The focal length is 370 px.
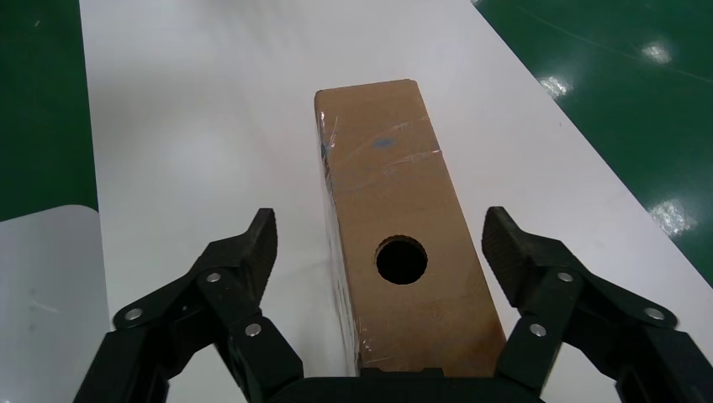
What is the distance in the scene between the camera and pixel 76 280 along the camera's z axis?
706mm

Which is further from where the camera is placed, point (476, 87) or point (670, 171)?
point (670, 171)

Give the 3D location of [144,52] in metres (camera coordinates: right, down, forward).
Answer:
(-0.303, -0.216, 0.512)

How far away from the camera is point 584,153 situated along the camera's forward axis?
0.435 metres

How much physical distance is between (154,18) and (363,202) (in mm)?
573

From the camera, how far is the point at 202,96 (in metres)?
0.477

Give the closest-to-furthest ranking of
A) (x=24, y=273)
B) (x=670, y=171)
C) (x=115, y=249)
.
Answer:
(x=115, y=249) → (x=24, y=273) → (x=670, y=171)

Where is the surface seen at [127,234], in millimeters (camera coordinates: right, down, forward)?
(-249, 31, 391)

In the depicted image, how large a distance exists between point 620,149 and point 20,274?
1.597 meters

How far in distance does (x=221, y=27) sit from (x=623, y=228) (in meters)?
0.582

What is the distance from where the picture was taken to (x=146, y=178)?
42.4 centimetres

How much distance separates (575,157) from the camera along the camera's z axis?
17.07 inches

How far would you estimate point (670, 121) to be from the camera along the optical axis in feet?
3.953

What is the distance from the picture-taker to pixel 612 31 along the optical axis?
138.4cm

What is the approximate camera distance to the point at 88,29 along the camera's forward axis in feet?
1.749

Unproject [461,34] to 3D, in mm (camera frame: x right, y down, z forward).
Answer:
(149, -249, 532)

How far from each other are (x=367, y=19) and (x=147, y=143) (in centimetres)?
35.1

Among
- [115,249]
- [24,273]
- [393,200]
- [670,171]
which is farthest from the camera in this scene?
[670,171]

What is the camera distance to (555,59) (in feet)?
4.360

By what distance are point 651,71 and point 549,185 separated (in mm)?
1285

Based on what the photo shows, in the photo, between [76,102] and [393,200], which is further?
[76,102]

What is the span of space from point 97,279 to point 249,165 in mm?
513

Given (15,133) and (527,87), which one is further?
(15,133)
